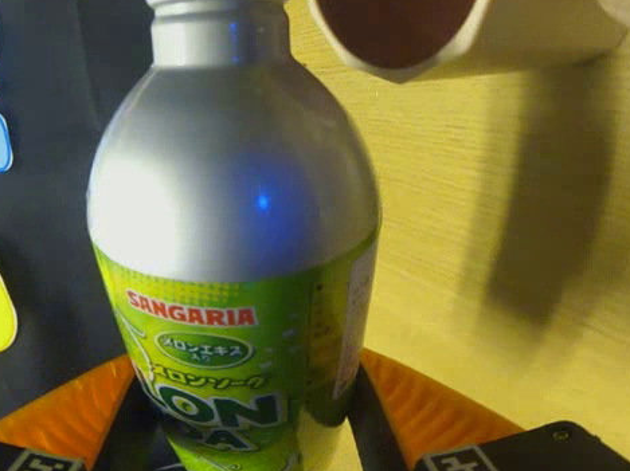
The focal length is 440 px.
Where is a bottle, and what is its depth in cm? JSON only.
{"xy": [230, 172], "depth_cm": 7.4}
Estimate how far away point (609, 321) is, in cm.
14.2
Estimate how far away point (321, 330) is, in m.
0.088
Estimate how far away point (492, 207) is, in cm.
20.9
